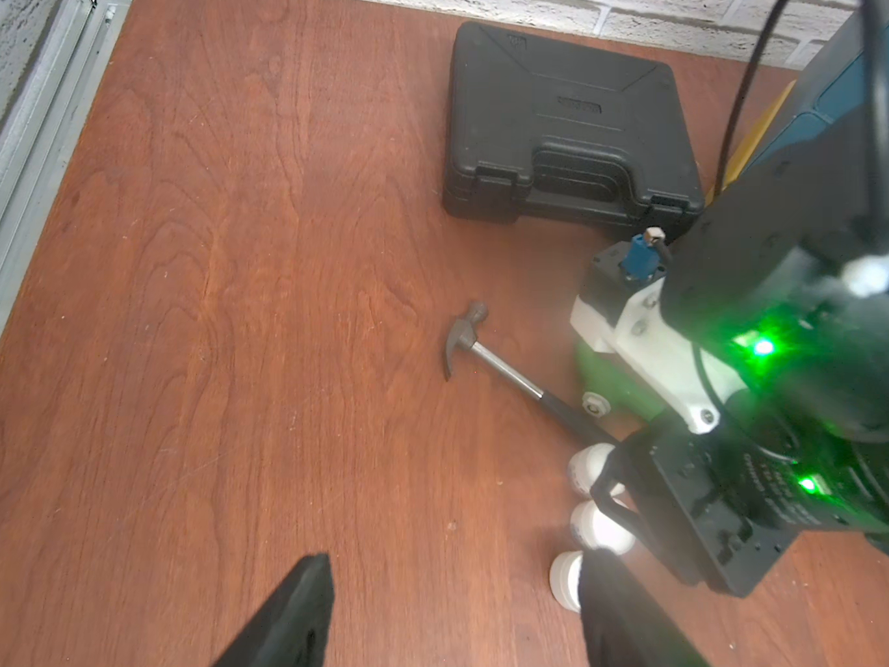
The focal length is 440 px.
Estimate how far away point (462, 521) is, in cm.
30.9
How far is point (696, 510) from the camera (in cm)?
19.0
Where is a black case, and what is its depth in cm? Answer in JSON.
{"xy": [566, 125], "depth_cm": 38.9}
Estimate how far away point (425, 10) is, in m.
0.530
